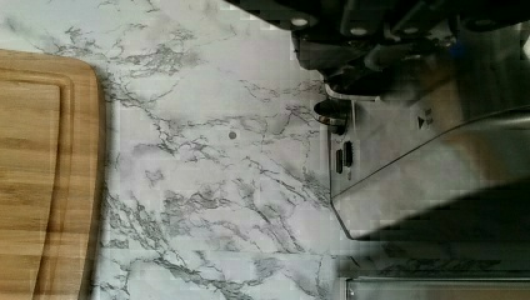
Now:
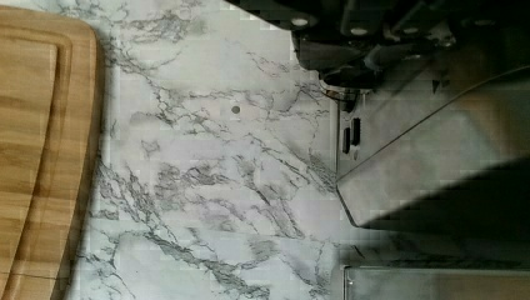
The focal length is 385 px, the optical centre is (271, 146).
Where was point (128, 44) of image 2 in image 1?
[125, 79]
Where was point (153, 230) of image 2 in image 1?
[162, 255]
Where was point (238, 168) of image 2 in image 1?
[238, 190]
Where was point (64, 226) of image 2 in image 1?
[79, 259]
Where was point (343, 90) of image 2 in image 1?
[333, 117]
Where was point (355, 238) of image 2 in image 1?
[350, 248]
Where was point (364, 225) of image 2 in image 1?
[359, 238]
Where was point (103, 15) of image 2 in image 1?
[99, 52]
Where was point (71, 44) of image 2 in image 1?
[73, 84]
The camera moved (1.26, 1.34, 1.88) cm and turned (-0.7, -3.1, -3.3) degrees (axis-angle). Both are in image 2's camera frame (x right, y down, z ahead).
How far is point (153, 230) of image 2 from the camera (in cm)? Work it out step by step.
In image 1: (162, 255)
Lens distortion: small
Corrected for the turn = (162, 255) rotated by (0.7, 3.1, 3.3) degrees = (179, 243)
Shift in x = 179 - 153 = 26 px
Pixels from centre = 179 - 271 = -92 px
Depth = (focal length * move right - pixels from centre * move ahead) / shift = (385 * 1.26 - (-92) * 1.88) / 26 = (485.1 - (-172.96)) / 26 = 658.06 / 26 = 25.3 cm
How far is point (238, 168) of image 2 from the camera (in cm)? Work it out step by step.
In image 1: (238, 190)
Lens distortion: small
Corrected for the turn = (238, 190) rotated by (0.7, 3.1, 3.3) degrees = (257, 184)
Shift in x = 257 - 238 = 19 px
Pixels from centre = 257 - 271 = -14 px
Depth = (focal length * move right - pixels from centre * move ahead) / shift = (385 * 1.26 - (-14) * 1.88) / 19 = (485.1 - (-26.32)) / 19 = 511.42 / 19 = 26.9 cm
